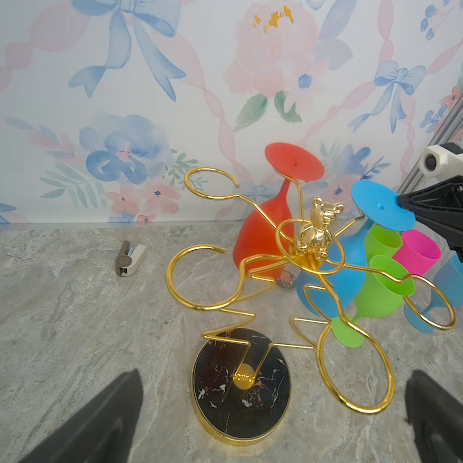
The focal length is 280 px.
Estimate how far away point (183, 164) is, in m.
0.580
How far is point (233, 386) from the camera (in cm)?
40.7
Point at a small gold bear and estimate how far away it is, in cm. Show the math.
Position in the image: (313, 240)
Opposite edges: (310, 254), (327, 202)
Apparent size = sqrt((327 - 310)^2 + (254 - 202)^2) = 55 px
Real size: about 4.5 cm
Depth = focal length * real size / apparent size = 280 * 4.5 / 55 = 22.9 cm
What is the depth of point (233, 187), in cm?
66.3
